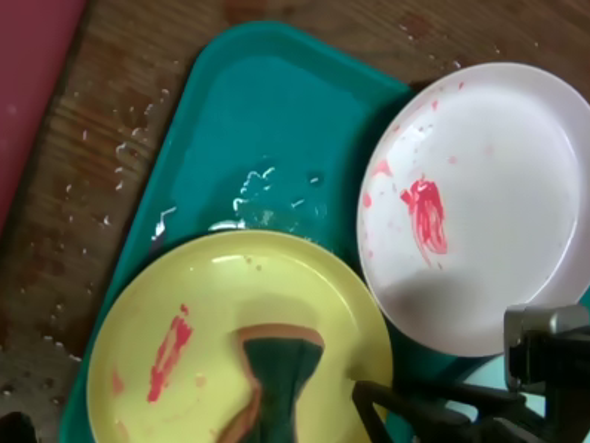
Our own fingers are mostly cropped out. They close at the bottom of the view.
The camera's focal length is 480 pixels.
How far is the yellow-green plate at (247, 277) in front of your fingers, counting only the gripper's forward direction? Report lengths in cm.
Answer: 19.7 centimetres.
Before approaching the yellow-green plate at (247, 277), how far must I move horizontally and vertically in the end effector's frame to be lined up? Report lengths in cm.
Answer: 0.6 centimetres to the left, 6.5 centimetres down.
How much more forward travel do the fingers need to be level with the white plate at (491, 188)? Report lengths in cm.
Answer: 24.6 centimetres.
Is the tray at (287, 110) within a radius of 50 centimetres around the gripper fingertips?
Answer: Yep.
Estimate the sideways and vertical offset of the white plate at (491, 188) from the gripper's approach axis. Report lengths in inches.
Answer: 6.3 inches to the right, 0.9 inches down.
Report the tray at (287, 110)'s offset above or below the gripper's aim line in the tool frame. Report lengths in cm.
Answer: 2.9 centimetres up.
